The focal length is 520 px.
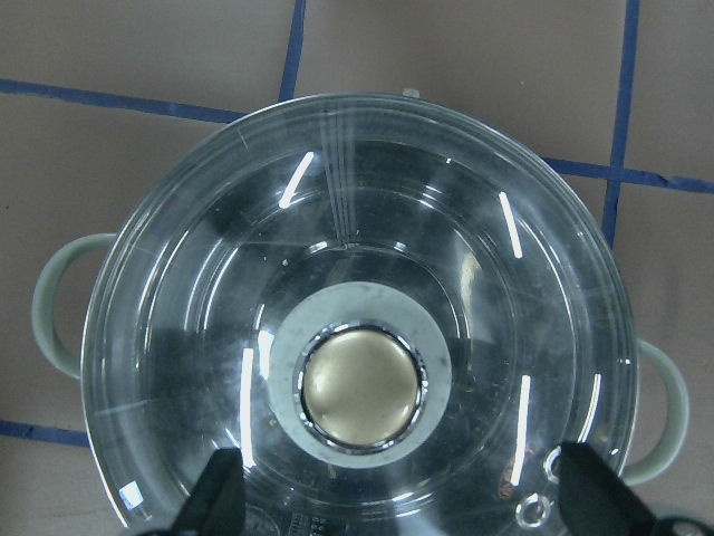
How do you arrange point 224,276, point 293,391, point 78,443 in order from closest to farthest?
point 293,391, point 224,276, point 78,443

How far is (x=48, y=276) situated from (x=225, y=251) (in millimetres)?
79

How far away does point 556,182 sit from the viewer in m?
0.230

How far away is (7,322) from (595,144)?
42.9 cm

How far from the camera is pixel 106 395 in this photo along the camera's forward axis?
0.733ft

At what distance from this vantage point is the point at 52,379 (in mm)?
355

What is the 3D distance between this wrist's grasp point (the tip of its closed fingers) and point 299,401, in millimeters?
35

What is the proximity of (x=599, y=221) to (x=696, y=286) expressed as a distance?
8.2 cm

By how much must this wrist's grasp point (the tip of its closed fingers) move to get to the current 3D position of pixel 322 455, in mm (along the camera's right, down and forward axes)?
(-24, 6, 15)

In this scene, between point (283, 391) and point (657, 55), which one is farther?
point (657, 55)

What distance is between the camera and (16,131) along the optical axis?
36.4 cm

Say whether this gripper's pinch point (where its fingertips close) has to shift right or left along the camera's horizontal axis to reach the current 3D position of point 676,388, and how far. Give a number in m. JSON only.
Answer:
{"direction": "right", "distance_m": 0.136}

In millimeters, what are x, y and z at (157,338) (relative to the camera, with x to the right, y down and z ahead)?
(-92, 32, 238)

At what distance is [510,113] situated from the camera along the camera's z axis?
1.208 feet

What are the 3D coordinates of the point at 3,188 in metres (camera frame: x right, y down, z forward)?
(-0.249, -0.056, 0.362)

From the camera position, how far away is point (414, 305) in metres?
0.187

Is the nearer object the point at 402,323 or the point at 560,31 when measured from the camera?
the point at 402,323

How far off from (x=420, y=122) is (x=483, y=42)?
0.574 ft

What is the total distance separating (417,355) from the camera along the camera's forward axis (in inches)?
6.55

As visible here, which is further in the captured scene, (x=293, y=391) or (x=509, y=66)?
(x=509, y=66)

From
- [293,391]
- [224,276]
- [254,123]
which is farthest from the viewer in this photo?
[224,276]

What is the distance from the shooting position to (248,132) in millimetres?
229

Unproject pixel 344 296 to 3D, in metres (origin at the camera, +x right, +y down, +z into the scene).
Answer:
(-0.005, 0.010, 0.186)

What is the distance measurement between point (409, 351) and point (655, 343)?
275mm

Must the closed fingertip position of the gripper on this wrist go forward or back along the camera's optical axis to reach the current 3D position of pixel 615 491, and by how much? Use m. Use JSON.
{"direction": "back", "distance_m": 0.045}

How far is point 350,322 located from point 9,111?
0.336 metres

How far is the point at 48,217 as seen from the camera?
0.361 meters
